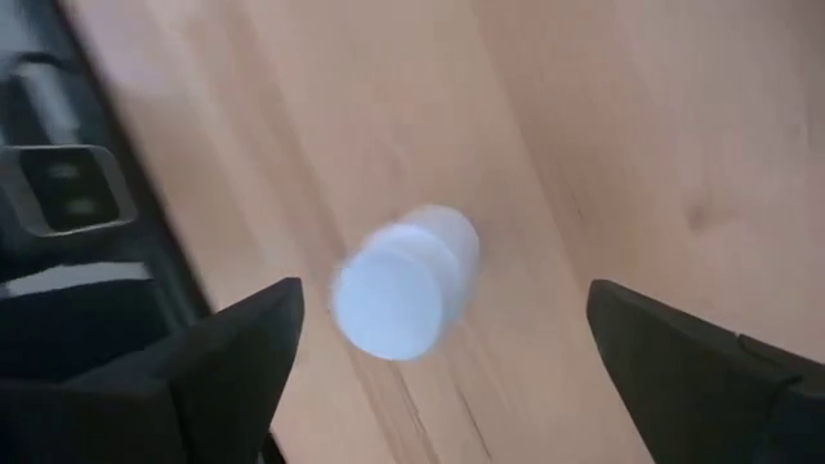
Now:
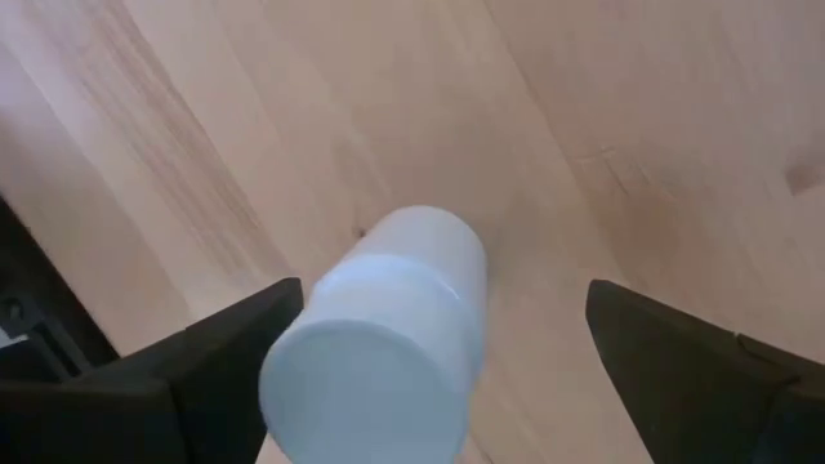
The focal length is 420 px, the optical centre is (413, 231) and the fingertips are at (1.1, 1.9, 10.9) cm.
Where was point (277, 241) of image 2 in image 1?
[336, 218]
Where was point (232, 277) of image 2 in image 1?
[299, 242]
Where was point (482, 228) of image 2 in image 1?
[480, 227]
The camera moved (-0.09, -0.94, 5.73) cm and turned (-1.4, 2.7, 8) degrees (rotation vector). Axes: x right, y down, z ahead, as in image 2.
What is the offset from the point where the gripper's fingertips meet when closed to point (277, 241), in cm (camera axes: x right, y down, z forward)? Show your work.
Same point in image 1: (336, 218)
Lens distortion: small
With the camera's turn undone = (336, 218) rotated by (1.4, -2.7, -8) degrees = (314, 220)
Shift in x = 314 - 277 = 37 px
Pixels from centre = 314 - 413 = -99 px
Depth = (focal length · move right - pixels from centre · move ahead) / shift = (420 · (-0.09) - (-99) · 5.73) / 37 = (-37.8 - (-567.27)) / 37 = 529.47 / 37 = 14.3 cm
Right of the camera = (x - centre x) · depth / focal length = (277 - 413) · 14.3 / 420 = -4.6 cm
Down from the camera = (y - centre y) · depth / focal length = (241 - 231) · 14.3 / 420 = 0.3 cm
From the fingertips = (right, down, depth) - fingertips = (-4.6, 0.3, 14.3) - (1.1, 1.9, 10.9) = (-5.7, -1.6, 3.4) cm
Would the fingertips close on that exact spot? no
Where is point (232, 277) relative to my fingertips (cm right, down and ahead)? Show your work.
Same point in image 1: (299, 242)
Lens distortion: small
With the camera's turn undone = (299, 242) rotated by (1.4, -2.7, -8) degrees = (280, 249)
Shift in x = 280 - 232 = 48 px
Pixels from centre = 280 - 413 = -133 px
Depth = (focal length · move right - pixels from centre · move ahead) / shift = (420 · (-0.09) - (-133) · 5.73) / 48 = (-37.8 - (-762.09)) / 48 = 724.29 / 48 = 15.1 cm
Right of the camera = (x - centre x) · depth / focal length = (232 - 413) · 15.1 / 420 = -6.5 cm
Down from the camera = (y - centre y) · depth / focal length = (277 - 231) · 15.1 / 420 = 1.7 cm
From the fingertips = (right, down, depth) - fingertips = (-6.5, 1.7, 15.1) - (1.1, 1.9, 10.9) = (-7.6, -0.2, 4.2) cm
Would the fingertips close on that exact spot? no
